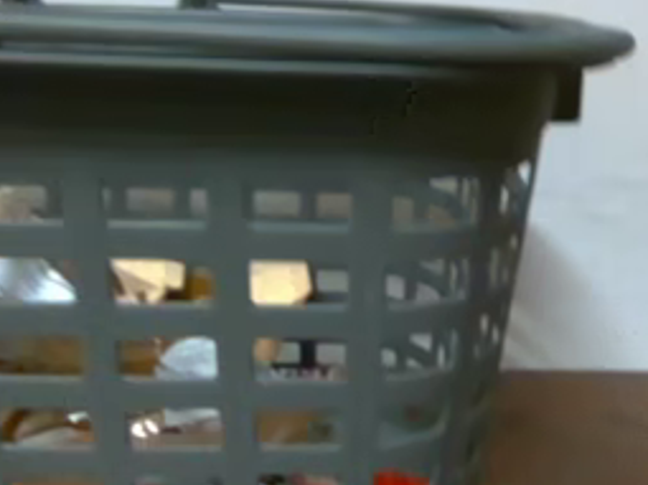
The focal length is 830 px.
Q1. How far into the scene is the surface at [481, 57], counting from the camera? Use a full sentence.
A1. The surface at [481, 57] has a depth from the camera of 18.3 cm.

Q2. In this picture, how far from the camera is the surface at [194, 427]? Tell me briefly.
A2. The surface at [194, 427] sits 25.1 cm from the camera.

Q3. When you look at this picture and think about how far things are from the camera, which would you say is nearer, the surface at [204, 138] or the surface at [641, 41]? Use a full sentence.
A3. For the surface at [204, 138] versus the surface at [641, 41], closer to the camera is the surface at [204, 138].

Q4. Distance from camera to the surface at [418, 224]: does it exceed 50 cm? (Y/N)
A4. N.

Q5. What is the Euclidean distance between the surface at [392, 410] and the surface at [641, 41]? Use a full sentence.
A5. As the crow flies, the surface at [392, 410] to the surface at [641, 41] is 40.8 cm.

